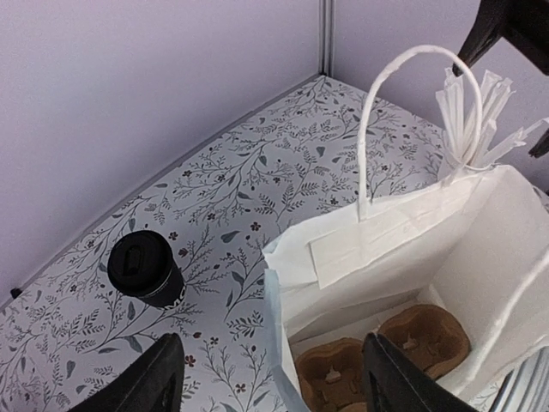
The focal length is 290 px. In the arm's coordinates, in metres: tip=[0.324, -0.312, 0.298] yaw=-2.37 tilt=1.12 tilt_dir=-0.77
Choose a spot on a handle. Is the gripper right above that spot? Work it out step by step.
Handle: at (460, 63)
Spot straight below the gripper: (285, 386)
Offset right in the image ~ 0.118 m
Offset up in the image ~ 0.137 m
Image right, in the arm's axes = (cos(yaw), sin(yaw)) = (cos(-2.37), sin(-2.37)) = (-0.717, -0.697)
Image up, in the arm's axes = (-sin(yaw), cos(yaw)) = (0.697, -0.717)
Move = offset right * image right + offset up * image up = 0.118 * (-0.717, -0.697) + 0.137 * (0.697, -0.717) = (0.011, -0.180) m
New position = tip + move = (0.324, -0.312) + (0.011, -0.180) = (0.335, -0.492) m
Length of the move = sqrt(0.011**2 + (-0.180)**2) = 0.180 m
Lined up (within 0.02 m)? 0.180 >= 0.02, so no
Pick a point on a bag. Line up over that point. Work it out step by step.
Bag: at (460, 244)
Spot straight below the gripper: (285, 386)
Offset right in the image ~ 0.205 m
Offset up in the image ~ 0.123 m
Image right, in the arm's axes = (cos(yaw), sin(yaw)) = (cos(-2.37), sin(-2.37)) = (-0.717, -0.697)
Image up, in the arm's axes = (-sin(yaw), cos(yaw)) = (0.697, -0.717)
Move = offset right * image right + offset up * image up = 0.205 * (-0.717, -0.697) + 0.123 * (0.697, -0.717) = (-0.061, -0.231) m
New position = tip + move = (0.324, -0.312) + (-0.061, -0.231) = (0.263, -0.543) m
Length of the move = sqrt((-0.061)**2 + (-0.231)**2) = 0.239 m
Lined up to begin with (within 0.02 m)? 0.239 >= 0.02, so no
